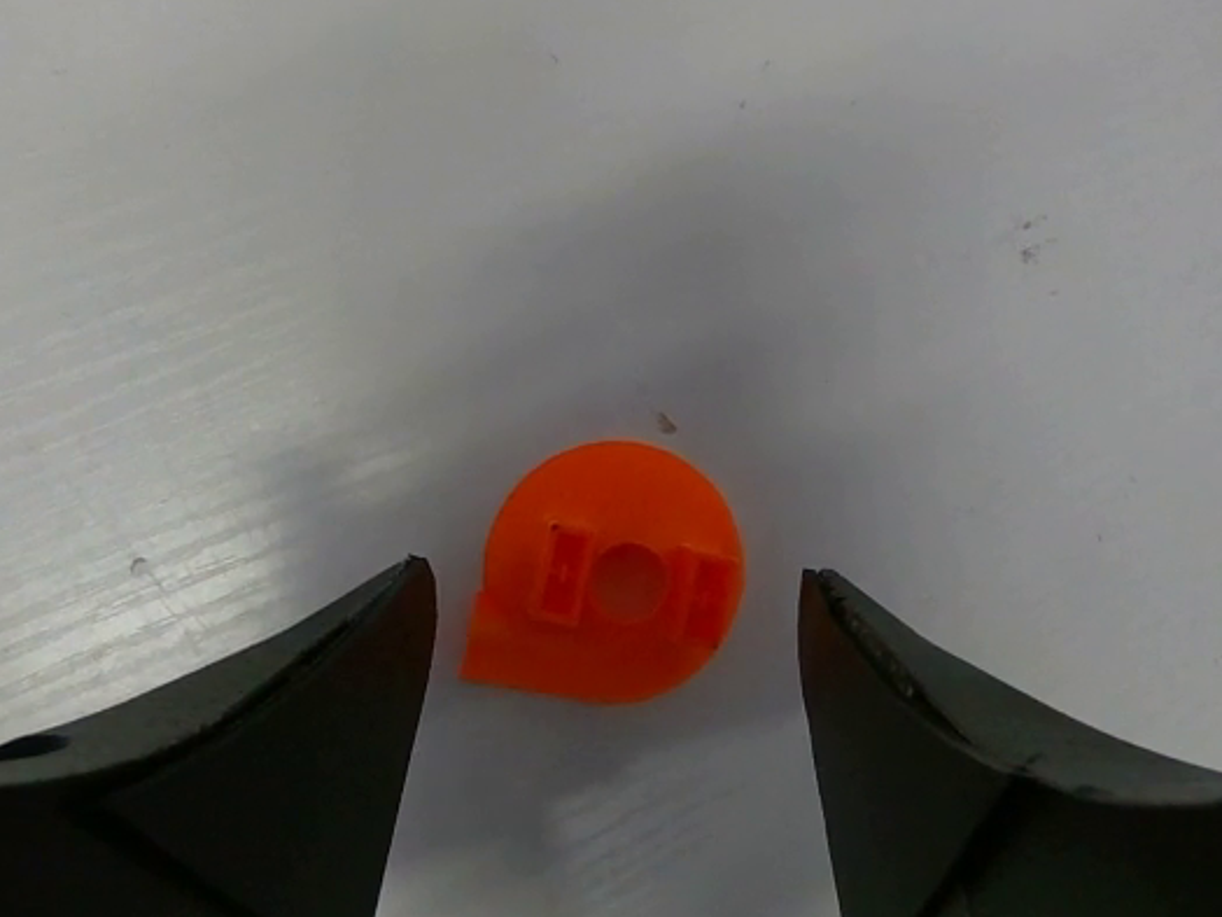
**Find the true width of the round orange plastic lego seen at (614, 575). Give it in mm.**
45

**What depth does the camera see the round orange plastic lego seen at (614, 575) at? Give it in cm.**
15.8

